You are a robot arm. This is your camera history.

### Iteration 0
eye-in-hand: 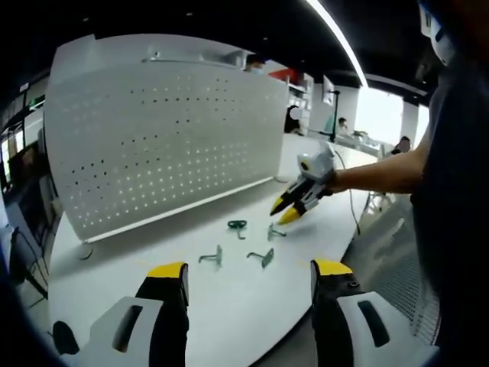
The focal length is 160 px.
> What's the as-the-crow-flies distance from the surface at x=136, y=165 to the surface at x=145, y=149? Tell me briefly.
About 40mm.

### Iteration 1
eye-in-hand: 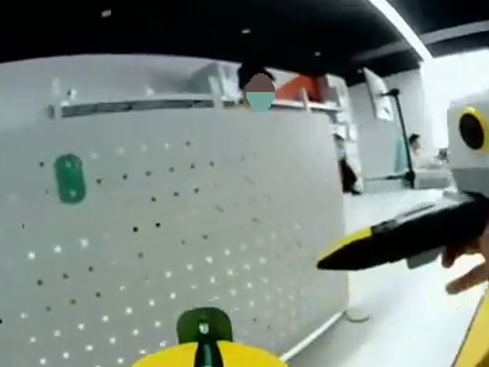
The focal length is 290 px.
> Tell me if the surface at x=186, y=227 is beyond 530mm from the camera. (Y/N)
N.
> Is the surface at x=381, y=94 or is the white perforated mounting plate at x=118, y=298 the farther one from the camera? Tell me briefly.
The more distant is the surface at x=381, y=94.
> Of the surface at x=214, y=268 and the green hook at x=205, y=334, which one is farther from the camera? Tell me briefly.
The surface at x=214, y=268 lies farther out.

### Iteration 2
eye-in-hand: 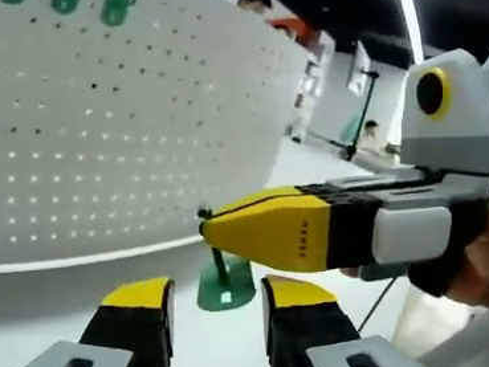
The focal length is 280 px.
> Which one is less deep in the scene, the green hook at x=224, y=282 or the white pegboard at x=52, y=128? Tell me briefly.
The nearer one is the green hook.
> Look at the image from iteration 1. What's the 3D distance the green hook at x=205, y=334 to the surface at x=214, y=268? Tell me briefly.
Roughly 209mm.
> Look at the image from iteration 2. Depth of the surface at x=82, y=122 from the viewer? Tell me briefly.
It's about 245mm away.
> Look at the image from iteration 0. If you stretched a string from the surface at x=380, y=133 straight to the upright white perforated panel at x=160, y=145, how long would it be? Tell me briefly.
I'd say 5657mm.
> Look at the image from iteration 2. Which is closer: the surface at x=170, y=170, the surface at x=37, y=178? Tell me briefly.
It looks like the surface at x=37, y=178 is nearer.
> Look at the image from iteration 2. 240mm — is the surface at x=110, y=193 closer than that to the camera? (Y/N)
N.
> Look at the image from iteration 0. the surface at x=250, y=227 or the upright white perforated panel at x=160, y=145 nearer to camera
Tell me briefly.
The upright white perforated panel at x=160, y=145 is closest.
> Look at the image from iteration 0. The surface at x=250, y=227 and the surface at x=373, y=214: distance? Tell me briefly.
Estimated: 2147mm.
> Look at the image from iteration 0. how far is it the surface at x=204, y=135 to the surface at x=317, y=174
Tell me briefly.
Straight line: 281mm.
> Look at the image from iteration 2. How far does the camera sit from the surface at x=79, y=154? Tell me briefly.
258mm or so.
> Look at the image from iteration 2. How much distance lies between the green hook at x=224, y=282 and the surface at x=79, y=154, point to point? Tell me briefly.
They're about 225mm apart.
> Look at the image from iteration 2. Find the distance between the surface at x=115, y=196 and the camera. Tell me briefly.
That's 319mm.
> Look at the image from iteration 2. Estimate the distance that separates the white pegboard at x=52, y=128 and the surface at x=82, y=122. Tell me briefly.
They're about 33mm apart.
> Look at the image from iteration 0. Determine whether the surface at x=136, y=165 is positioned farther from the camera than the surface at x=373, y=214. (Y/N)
N.
